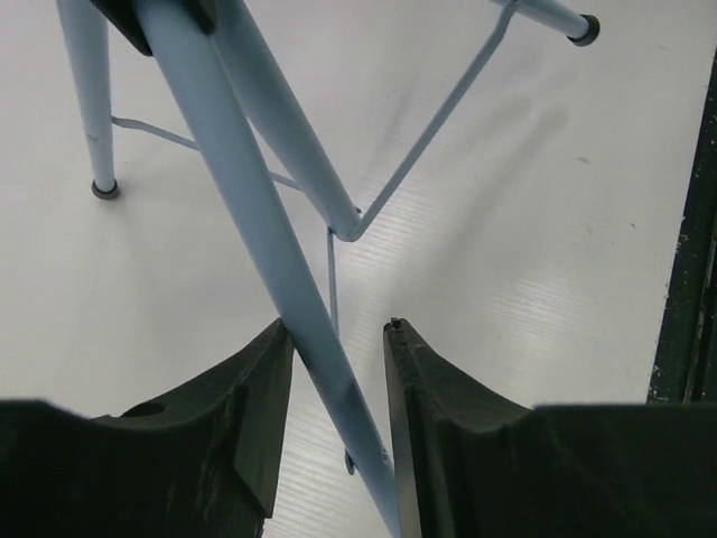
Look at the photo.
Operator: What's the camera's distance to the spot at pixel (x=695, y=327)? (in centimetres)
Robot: 33.1 cm.
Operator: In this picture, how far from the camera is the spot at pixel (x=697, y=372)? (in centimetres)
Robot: 32.2 cm.
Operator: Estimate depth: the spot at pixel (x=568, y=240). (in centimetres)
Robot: 35.0 cm.
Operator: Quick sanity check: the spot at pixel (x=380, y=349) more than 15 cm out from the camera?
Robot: Yes.
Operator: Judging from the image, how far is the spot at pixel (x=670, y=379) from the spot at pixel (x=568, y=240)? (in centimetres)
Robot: 12.6 cm.
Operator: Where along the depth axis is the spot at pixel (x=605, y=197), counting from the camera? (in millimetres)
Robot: 359 mm.
